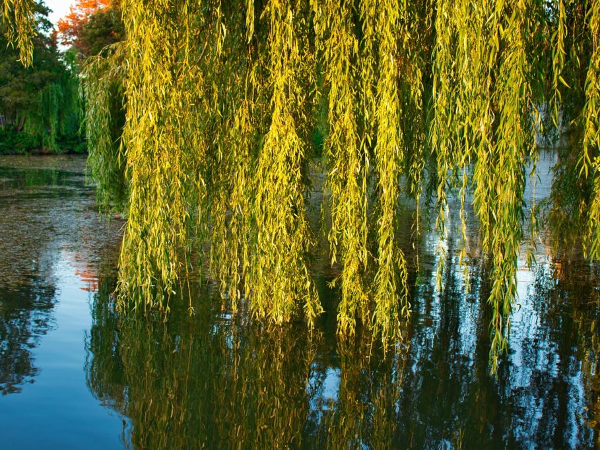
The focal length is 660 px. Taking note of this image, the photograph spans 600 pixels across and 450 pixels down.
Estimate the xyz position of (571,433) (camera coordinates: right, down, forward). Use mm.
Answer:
(1788, 1369, 4358)

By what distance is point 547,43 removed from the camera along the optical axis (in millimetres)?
5071

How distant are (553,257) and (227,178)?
241 inches

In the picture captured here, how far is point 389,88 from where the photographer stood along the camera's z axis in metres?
4.95

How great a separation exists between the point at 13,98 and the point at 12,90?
0.93 metres

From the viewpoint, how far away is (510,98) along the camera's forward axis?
14.2 ft

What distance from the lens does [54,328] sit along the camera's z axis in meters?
6.30

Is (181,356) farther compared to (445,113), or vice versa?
(181,356)

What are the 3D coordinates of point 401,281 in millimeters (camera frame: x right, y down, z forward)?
(859, 478, 5578)

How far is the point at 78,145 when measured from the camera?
123 feet

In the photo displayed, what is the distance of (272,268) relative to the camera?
5.70m

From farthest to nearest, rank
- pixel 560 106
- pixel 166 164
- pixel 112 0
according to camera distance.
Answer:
pixel 112 0 → pixel 560 106 → pixel 166 164

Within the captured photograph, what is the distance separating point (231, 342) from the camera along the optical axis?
5965 millimetres

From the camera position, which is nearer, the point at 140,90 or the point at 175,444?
the point at 175,444

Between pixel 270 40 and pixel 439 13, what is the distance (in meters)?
1.53

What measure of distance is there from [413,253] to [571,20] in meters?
5.24

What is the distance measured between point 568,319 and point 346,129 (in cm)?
338

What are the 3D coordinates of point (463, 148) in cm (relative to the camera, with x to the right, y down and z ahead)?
(119, -56, 482)

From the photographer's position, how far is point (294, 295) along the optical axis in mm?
5770

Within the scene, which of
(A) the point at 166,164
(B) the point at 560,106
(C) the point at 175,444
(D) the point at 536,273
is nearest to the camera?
(C) the point at 175,444

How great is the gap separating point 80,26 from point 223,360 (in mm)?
40724

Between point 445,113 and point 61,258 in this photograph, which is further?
point 61,258

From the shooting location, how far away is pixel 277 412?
464cm
